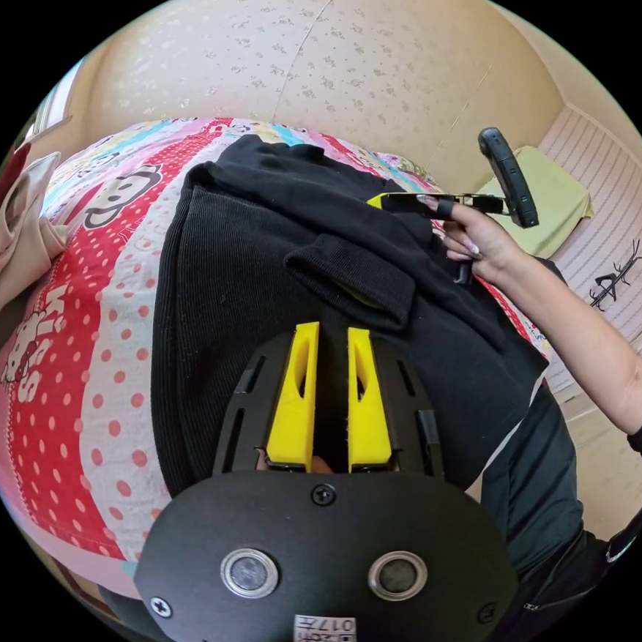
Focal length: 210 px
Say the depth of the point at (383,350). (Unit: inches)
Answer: 4 in
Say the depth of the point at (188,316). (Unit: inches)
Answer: 4 in
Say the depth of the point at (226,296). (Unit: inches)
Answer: 5 in
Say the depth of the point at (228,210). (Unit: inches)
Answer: 7 in
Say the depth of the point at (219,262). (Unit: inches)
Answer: 5 in
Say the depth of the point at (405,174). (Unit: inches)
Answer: 40 in
